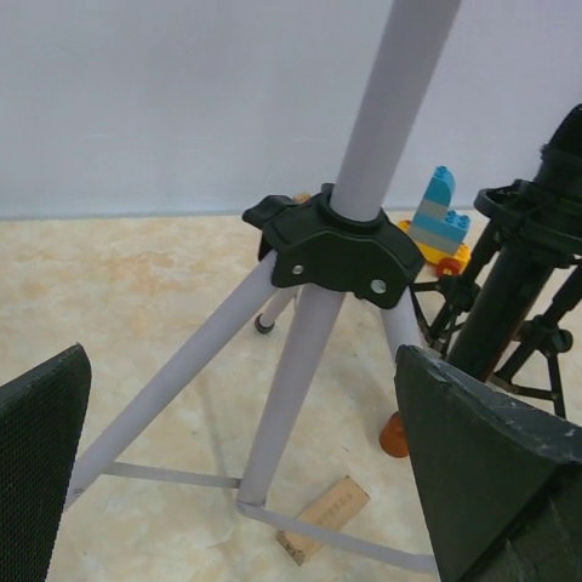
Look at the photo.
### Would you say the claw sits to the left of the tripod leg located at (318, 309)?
yes

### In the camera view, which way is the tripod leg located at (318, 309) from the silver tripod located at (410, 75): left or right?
left

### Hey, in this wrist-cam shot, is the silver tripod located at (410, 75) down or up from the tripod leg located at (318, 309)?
up

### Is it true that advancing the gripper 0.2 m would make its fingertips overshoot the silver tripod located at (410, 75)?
yes

